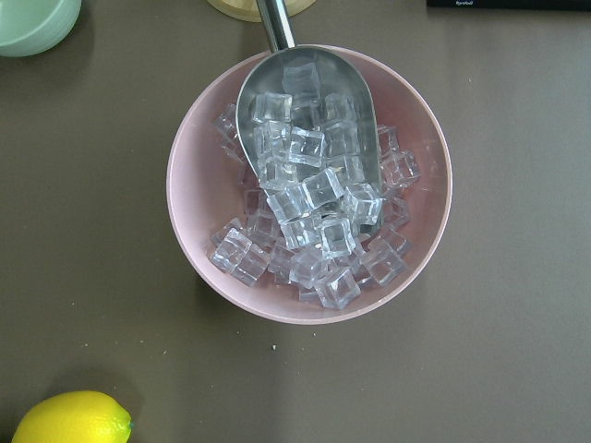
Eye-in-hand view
What is the true 3D distance from the surface at (307,100) to the surface at (372,138)? Answer in mm. Answer in JSON.
Answer:
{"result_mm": 58}
Camera-to-surface at (372,138) range? Answer in mm. Answer in JSON.
Answer:
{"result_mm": 305}
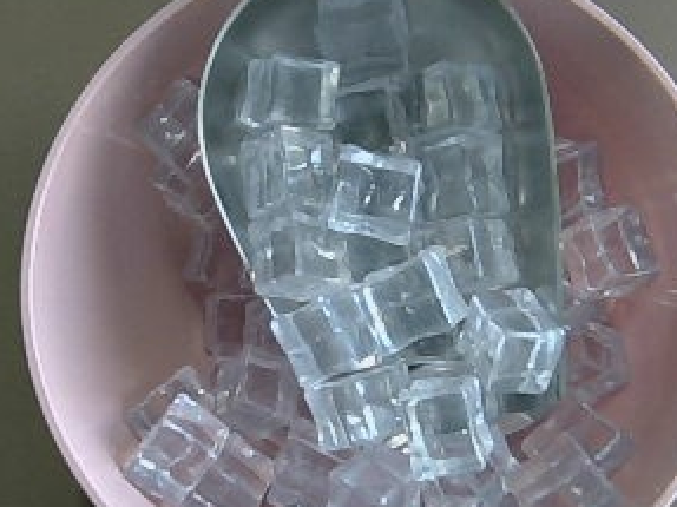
What is the true 3D distance from the surface at (671,31) to the surface at (647,456)? Answer in mm. Answer in JSON.
Answer:
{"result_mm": 181}
Camera-to-surface at (647,456) range? Answer in mm. Answer in JSON.
Answer:
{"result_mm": 315}
